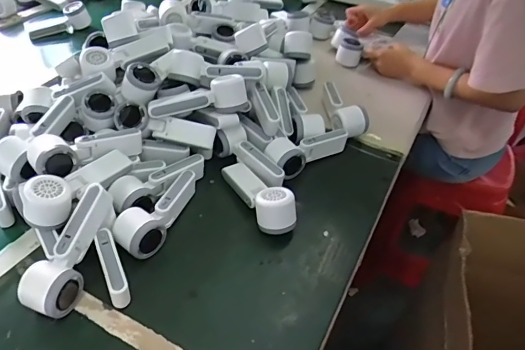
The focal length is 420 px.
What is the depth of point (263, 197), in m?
0.632
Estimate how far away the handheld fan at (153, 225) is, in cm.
61.8
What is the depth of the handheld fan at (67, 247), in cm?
53.8
